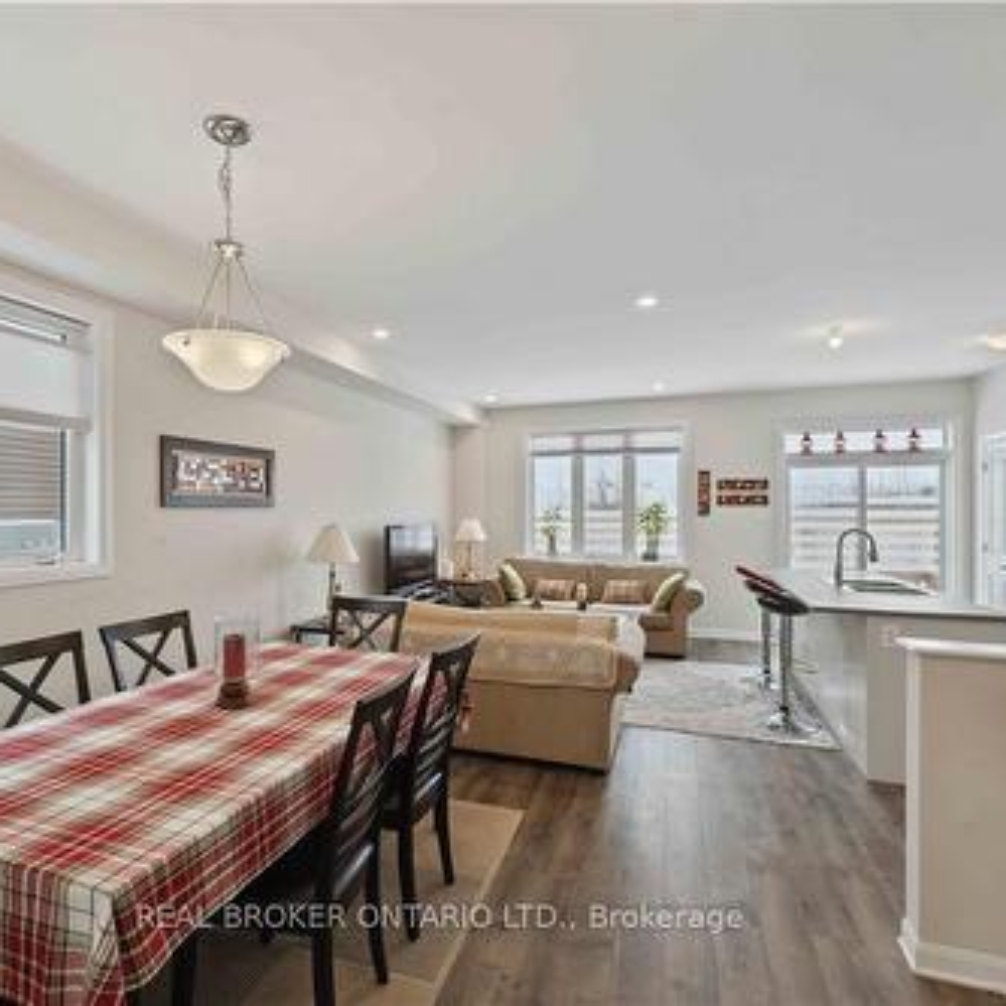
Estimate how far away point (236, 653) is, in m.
2.238
